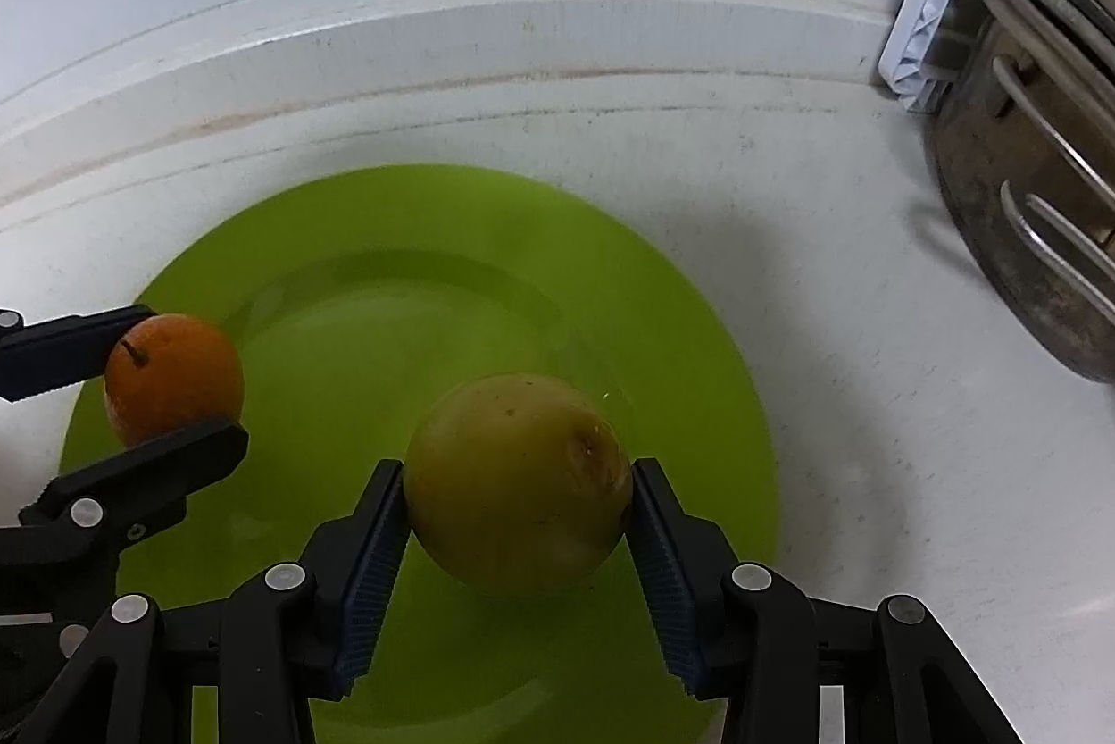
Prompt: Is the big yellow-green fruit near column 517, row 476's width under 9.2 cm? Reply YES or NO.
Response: YES

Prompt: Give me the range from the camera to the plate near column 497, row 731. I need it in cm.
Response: Its depth is about 10.7 cm.

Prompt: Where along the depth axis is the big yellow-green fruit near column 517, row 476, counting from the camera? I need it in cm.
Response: Roughly 9.4 cm.

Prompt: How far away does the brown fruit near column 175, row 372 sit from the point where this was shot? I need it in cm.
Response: 11.2 cm.

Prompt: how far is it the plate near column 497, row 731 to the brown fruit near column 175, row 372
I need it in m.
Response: 0.116 m

